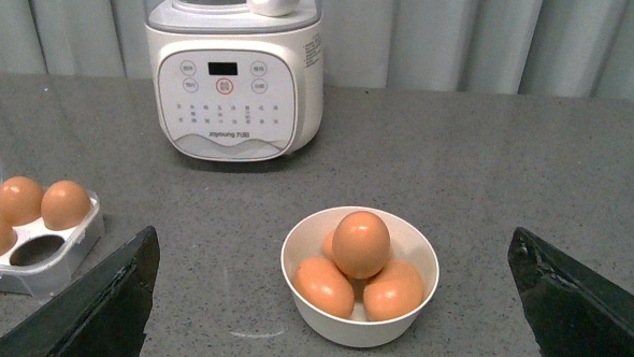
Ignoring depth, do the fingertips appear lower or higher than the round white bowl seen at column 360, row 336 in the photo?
In the photo, the fingertips appear higher than the round white bowl seen at column 360, row 336.

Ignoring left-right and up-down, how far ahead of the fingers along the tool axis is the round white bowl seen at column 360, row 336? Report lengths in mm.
111 millimeters from the fingertips.

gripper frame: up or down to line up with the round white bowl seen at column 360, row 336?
In the gripper frame, pointing straight at the round white bowl seen at column 360, row 336 requires the gripper to move down.

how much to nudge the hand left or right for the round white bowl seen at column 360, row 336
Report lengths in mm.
Roughly 40 millimeters right for the round white bowl seen at column 360, row 336.

